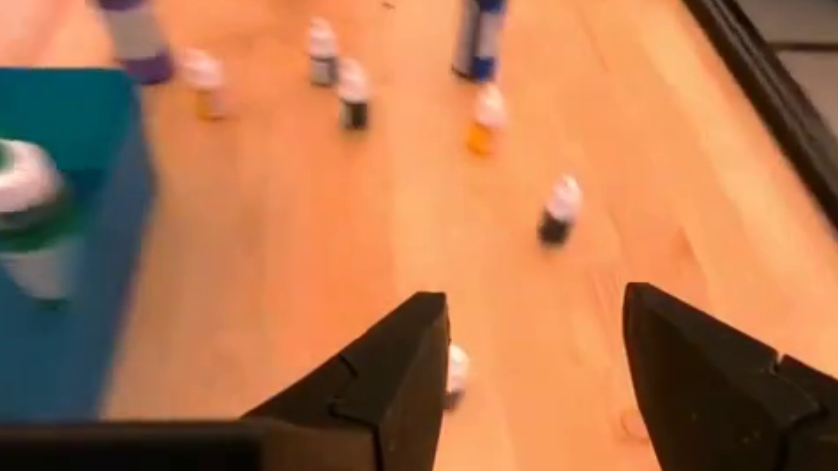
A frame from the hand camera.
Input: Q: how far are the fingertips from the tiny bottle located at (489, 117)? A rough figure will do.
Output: 27 centimetres
